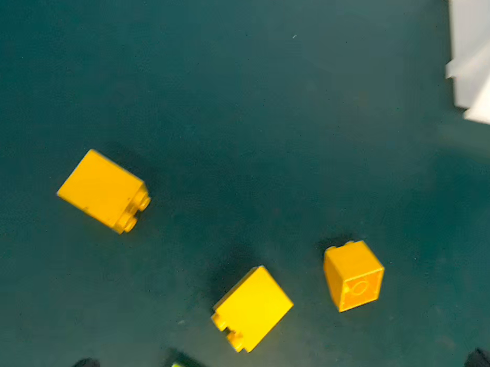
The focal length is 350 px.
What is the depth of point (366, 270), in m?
0.245
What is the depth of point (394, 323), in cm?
26.8
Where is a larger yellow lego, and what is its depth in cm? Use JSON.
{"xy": [251, 308], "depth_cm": 21.8}
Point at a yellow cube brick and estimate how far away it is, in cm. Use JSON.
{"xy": [101, 187], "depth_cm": 21.5}
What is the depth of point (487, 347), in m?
0.281
